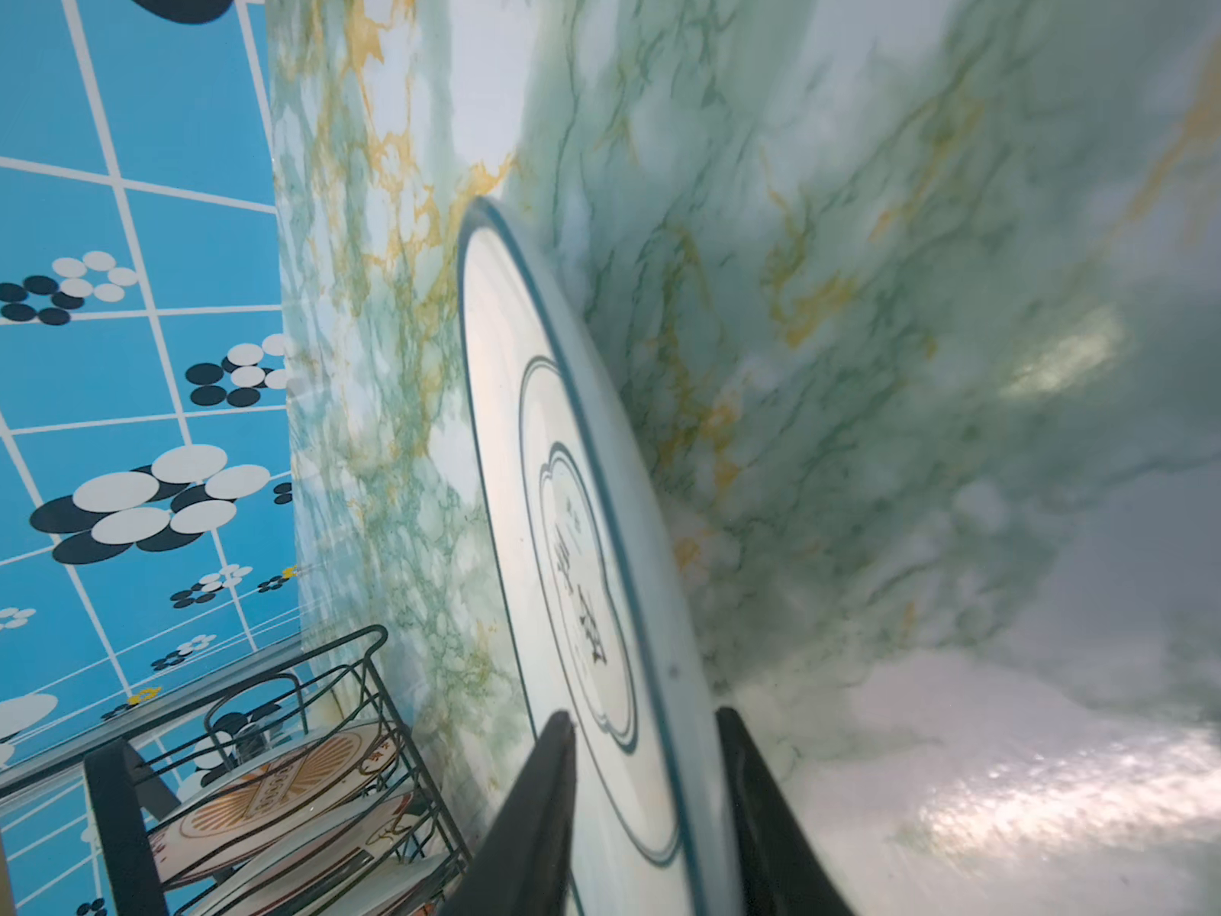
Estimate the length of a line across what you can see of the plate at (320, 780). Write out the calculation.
Real size ≈ 5.6 cm
Opposite edges: (251, 765), (291, 831)
Apparent size = √((291 - 251)² + (831 - 765)²) = 77 px
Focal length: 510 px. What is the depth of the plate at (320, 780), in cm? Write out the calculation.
Distance = focal length × real size / apparent size = 510 × 5.6 / 77 = 37.1 cm
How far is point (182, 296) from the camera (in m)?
0.372
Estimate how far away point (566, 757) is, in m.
0.083
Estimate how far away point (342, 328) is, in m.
0.291
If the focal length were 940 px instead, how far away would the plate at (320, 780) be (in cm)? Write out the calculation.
Distance = focal length × real size / apparent size = 940 × 5.6 / 77 = 68.4 cm
